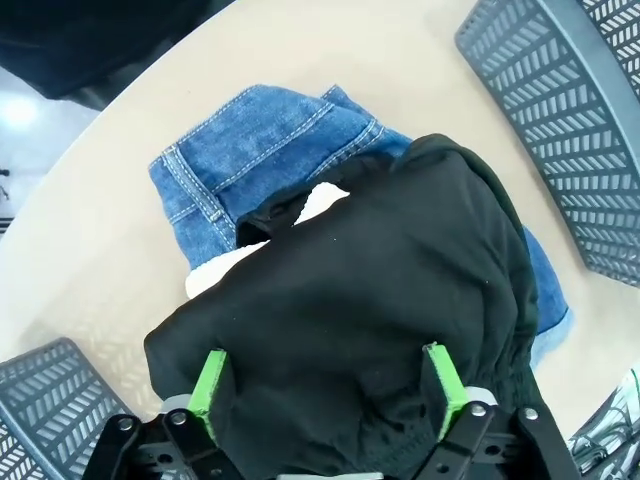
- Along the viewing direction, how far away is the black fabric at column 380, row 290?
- The black fabric at column 380, row 290 sits about 5.2 inches away.
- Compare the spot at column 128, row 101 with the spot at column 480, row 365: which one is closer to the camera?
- Pretty sure it's the spot at column 480, row 365.
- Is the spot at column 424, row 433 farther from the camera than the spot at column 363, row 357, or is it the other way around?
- The spot at column 424, row 433 is further away.
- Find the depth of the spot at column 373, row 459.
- 6.0 inches, roughly.
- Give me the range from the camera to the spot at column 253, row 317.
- Close to 5.0 inches.
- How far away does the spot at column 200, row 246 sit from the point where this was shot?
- 9.4 inches, roughly.
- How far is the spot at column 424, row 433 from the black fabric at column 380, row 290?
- They're about 3.2 inches apart.
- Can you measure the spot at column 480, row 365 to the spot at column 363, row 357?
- Around 2.5 inches, point to point.
